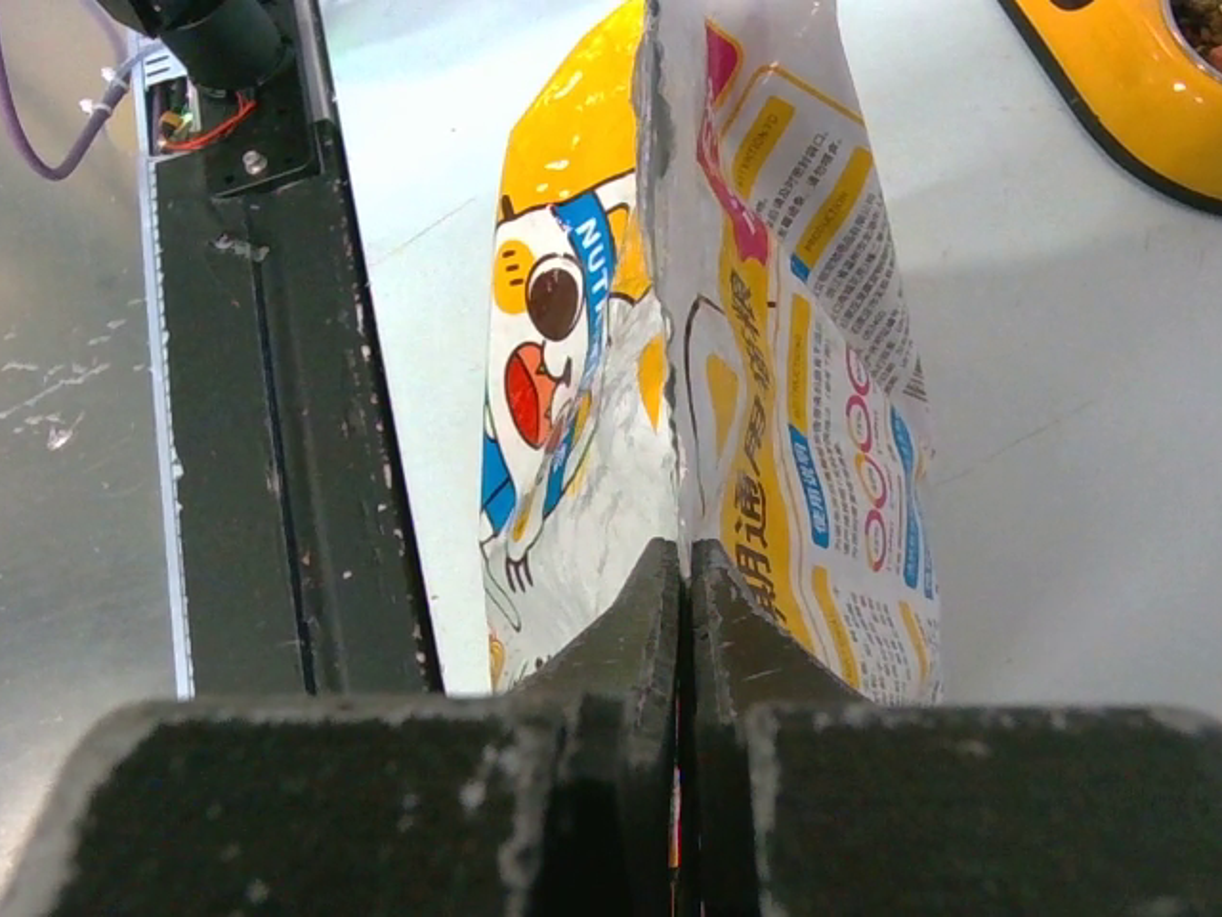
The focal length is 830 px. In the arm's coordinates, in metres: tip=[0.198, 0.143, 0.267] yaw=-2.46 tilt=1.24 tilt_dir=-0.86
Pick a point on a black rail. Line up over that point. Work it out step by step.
Black rail: pixel (285, 383)
Going straight down, the gripper lands at: (744, 684)
Offset right in the image ≈ -0.255 m
Offset up in the image ≈ 0.170 m
Image right, in the arm's axes = (cos(yaw), sin(yaw)) = (cos(-2.46), sin(-2.46)) = (-0.777, -0.630)
Image up, in the arm's axes = (-sin(yaw), cos(yaw)) = (0.630, -0.777)
Move = offset right × image right + offset up × image up = -0.255 × (-0.777, -0.630) + 0.170 × (0.630, -0.777) = (0.305, 0.029) m
New position = tip + move = (0.198, 0.143) + (0.305, 0.029) = (0.503, 0.172) m
Distance to move = √(0.305² + 0.029²) = 0.306 m
Lined up already (within 0.02 m)? 0.306 ≥ 0.02, so no
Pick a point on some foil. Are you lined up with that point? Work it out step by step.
Foil: pixel (730, 325)
Going straight down, the gripper lands at: (744, 684)
Offset right in the image ≈ 0.009 m
Offset up in the image ≈ 0.057 m
Image right, in the arm's axes = (cos(yaw), sin(yaw)) = (cos(-2.46), sin(-2.46)) = (-0.777, -0.630)
Image up, in the arm's axes = (-sin(yaw), cos(yaw)) = (0.630, -0.777)
Move = offset right × image right + offset up × image up = 0.009 × (-0.777, -0.630) + 0.057 × (0.630, -0.777) = (0.029, -0.050) m
New position = tip + move = (0.198, 0.143) + (0.029, -0.050) = (0.227, 0.093) m
Distance to move = √(0.029² + (-0.050)²) = 0.058 m
Lined up (within 0.02 m)? 0.058 ≥ 0.02, so no
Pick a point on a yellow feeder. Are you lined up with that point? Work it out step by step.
Yellow feeder: pixel (1211, 136)
Going straight down, the gripper lands at: (744, 684)
Offset right in the image ≈ 0.256 m
Offset up in the image ≈ 0.270 m
Image right, in the arm's axes = (cos(yaw), sin(yaw)) = (cos(-2.46), sin(-2.46)) = (-0.777, -0.630)
Image up, in the arm's axes = (-sin(yaw), cos(yaw)) = (0.630, -0.777)
Move = offset right × image right + offset up × image up = 0.256 × (-0.777, -0.630) + 0.270 × (0.630, -0.777) = (-0.029, -0.371) m
New position = tip + move = (0.198, 0.143) + (-0.029, -0.371) = (0.169, -0.228) m
Distance to move = √((-0.029)² + (-0.371)²) = 0.372 m
Lined up (within 0.02 m)? 0.372 ≥ 0.02, so no
